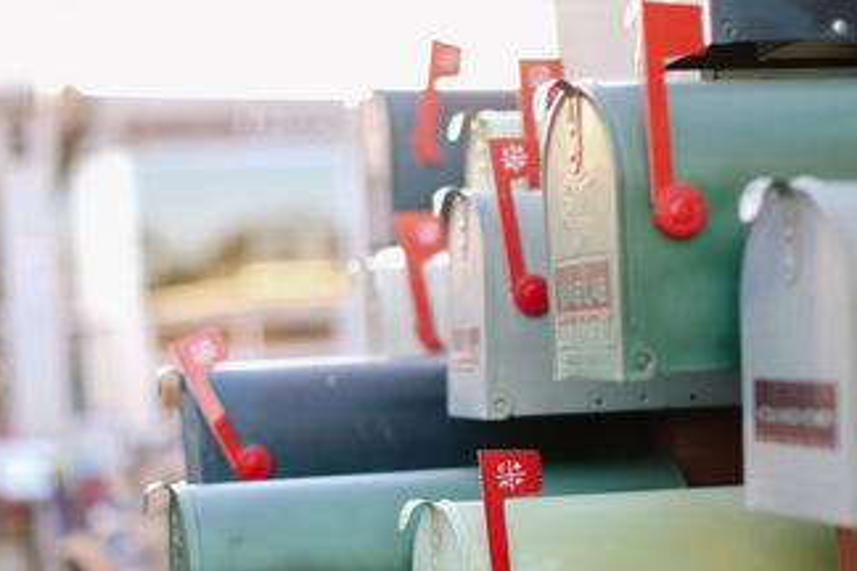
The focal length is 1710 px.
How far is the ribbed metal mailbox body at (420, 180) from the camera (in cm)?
312.5
